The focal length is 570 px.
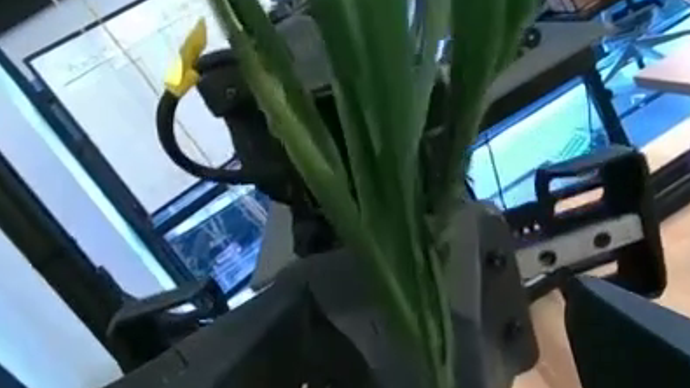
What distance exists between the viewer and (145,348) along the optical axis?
19.7 cm

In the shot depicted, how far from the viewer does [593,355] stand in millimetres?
91

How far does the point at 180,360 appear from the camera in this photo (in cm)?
7.2

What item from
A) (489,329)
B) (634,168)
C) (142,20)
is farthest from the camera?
(142,20)

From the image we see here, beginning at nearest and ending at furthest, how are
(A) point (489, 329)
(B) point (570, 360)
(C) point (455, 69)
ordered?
(C) point (455, 69) → (A) point (489, 329) → (B) point (570, 360)

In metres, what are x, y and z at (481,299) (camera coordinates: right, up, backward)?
(0.038, -0.029, -0.155)

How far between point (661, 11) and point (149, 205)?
315.5 cm

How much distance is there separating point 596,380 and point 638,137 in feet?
9.907

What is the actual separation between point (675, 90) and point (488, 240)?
1.007 metres

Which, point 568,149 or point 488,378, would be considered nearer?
point 488,378

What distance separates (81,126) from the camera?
9.524ft

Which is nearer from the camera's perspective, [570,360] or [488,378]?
[488,378]

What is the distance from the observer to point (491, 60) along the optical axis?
7.8 centimetres

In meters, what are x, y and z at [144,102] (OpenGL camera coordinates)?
(-1.018, 0.468, -2.994)

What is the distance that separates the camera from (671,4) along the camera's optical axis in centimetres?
329.9

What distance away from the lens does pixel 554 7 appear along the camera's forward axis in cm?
238.0

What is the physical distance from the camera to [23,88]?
323.2 cm

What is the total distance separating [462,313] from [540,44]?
105.3cm

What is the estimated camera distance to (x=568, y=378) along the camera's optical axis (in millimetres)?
520

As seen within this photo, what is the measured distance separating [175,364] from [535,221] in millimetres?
156

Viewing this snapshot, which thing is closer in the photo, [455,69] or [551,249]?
[455,69]

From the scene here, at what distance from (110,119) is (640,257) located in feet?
10.004

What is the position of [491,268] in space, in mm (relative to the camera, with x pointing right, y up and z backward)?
(45, -23, -170)
